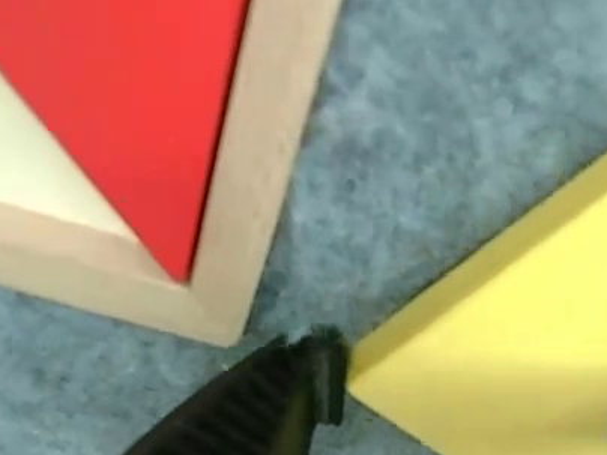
Please compare pixel (x=175, y=377) and pixel (x=452, y=153) and say which is nearer to the camera. Pixel (x=452, y=153), by the look of it.
Please compare pixel (x=154, y=376) and pixel (x=459, y=331) and say which is nearer to the camera. Pixel (x=459, y=331), by the look of it.
Please compare pixel (x=398, y=2) and pixel (x=413, y=293) and say which is nearer to the camera. Pixel (x=398, y=2), by the look of it.
